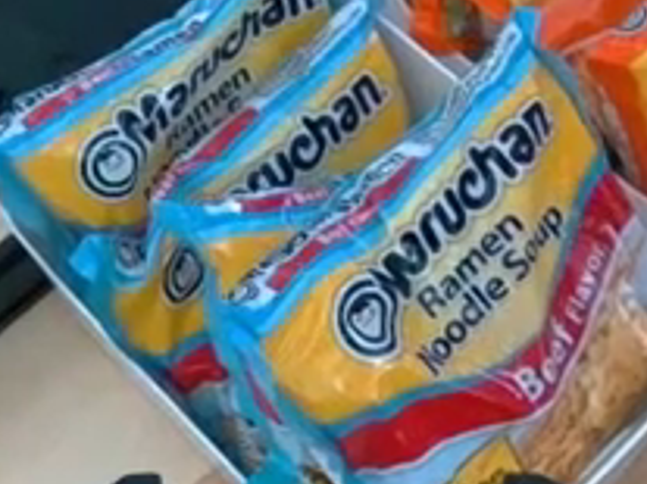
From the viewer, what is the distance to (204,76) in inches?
12.58

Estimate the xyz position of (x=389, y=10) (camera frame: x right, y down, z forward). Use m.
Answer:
(0.023, -0.085, 0.390)

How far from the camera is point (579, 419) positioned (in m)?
0.293

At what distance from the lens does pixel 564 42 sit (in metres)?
0.365

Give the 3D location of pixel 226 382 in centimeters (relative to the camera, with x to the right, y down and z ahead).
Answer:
(-3.1, 4.4, 31.5)

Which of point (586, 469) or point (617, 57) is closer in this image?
point (586, 469)

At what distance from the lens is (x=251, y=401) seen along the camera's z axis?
28.8cm

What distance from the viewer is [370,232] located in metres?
0.272

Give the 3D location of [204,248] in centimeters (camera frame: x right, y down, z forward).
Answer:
(-3.3, 0.2, 27.5)

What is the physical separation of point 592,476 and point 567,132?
9.9cm

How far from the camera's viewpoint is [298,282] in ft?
0.830

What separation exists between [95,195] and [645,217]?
0.605 feet

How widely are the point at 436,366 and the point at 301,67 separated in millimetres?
113

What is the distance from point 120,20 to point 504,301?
1.251m

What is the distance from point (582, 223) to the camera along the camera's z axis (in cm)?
30.4

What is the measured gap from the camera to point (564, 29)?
0.364 metres

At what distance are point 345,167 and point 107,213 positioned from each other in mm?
77

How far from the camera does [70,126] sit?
0.975ft

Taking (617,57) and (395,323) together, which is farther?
(617,57)

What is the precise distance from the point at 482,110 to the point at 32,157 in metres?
0.129

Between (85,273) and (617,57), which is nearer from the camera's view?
(85,273)
